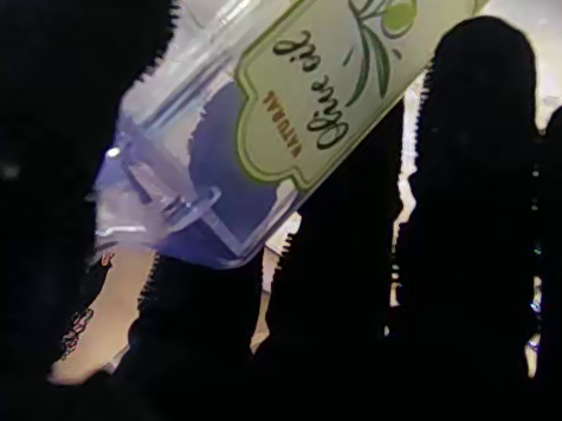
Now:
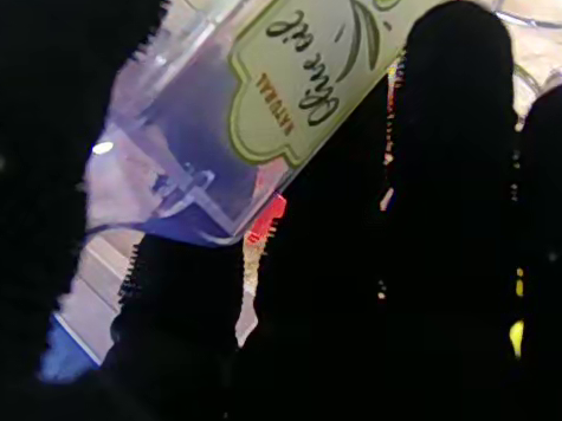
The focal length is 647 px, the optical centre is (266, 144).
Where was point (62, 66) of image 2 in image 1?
on the gripper
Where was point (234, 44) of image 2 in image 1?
moved
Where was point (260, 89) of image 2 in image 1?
moved
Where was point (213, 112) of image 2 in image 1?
moved
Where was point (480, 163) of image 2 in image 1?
moved
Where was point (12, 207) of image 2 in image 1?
on the gripper
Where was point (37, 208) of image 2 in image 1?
on the gripper
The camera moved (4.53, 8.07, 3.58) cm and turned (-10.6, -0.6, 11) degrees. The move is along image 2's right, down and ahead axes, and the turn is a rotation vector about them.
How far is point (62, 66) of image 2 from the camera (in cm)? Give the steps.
Same point in image 1: it moves with the camera, so can't triangulate
Depth: about 7.1 cm
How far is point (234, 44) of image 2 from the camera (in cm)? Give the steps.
Same point in image 1: it moved, so can't triangulate
Depth: about 10.3 cm
